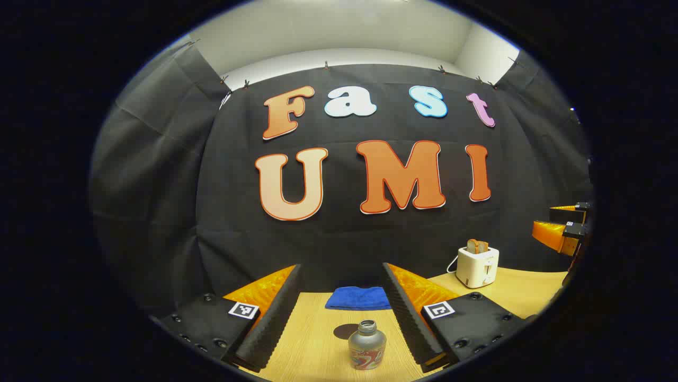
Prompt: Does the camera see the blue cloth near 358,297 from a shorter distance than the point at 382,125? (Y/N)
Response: Y

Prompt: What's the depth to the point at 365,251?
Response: 60.3 centimeters

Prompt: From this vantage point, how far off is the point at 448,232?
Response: 59.7 centimeters

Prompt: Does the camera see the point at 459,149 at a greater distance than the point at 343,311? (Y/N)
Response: Y

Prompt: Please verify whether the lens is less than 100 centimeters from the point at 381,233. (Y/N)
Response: Y

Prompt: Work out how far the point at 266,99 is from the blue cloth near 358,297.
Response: 104.0 centimeters

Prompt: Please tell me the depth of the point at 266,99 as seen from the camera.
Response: 64.2 centimeters

